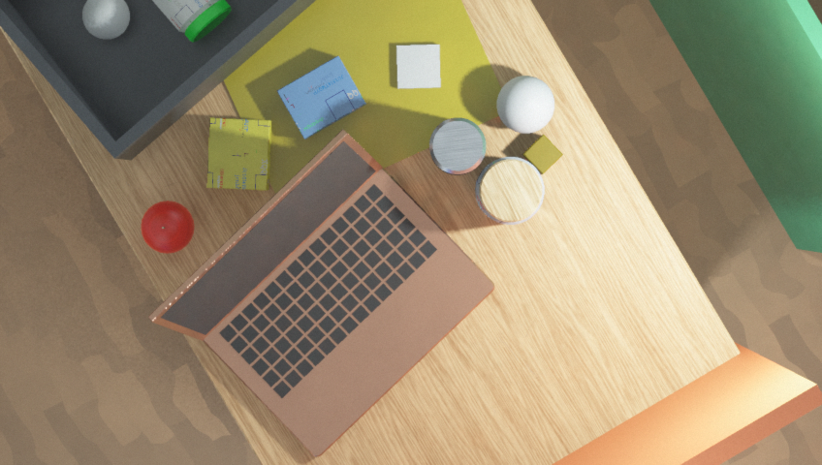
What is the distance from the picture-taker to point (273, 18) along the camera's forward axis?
7.207 feet

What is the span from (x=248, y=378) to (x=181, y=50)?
40.9 centimetres

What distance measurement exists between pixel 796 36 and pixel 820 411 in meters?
1.05

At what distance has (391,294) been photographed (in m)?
2.31

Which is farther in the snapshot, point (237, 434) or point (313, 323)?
point (237, 434)

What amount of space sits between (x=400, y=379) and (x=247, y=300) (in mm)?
210

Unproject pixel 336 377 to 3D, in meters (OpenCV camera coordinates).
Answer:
(-0.090, 0.177, 2.313)

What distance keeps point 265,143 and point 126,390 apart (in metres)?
0.95

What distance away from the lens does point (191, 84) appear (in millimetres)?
2200

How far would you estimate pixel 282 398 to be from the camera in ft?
7.59

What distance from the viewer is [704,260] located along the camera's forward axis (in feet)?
10.18

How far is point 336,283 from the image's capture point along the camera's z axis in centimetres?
231.0

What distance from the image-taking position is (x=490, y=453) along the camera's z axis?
232.6 centimetres

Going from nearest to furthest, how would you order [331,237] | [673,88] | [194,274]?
[194,274] < [331,237] < [673,88]

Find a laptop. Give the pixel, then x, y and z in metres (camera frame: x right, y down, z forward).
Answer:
[329,294], at (-0.100, 0.075, 2.311)

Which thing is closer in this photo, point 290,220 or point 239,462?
point 290,220

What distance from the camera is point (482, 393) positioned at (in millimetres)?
2325

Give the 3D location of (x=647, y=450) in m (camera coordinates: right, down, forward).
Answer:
(0.257, 0.238, 2.061)
